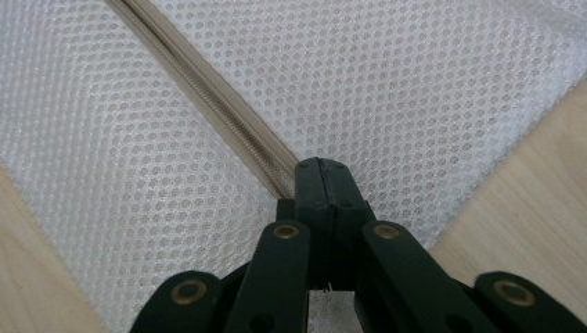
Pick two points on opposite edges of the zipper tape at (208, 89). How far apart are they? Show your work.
Real size ≈ 1.2 cm
Edges: (195, 102), (221, 78)
Size in the image = sqrt((221 - 195)^2 + (102 - 78)^2) = 35 px
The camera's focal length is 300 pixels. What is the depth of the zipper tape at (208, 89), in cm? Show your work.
Depth = focal length * real size / size in the image = 300 * 1.2 / 35 = 10.3 cm
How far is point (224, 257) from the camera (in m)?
0.091
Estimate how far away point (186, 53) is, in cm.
12.0
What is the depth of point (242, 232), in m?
0.092
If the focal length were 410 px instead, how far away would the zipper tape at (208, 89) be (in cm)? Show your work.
Depth = focal length * real size / size in the image = 410 * 1.2 / 35 = 14.1 cm
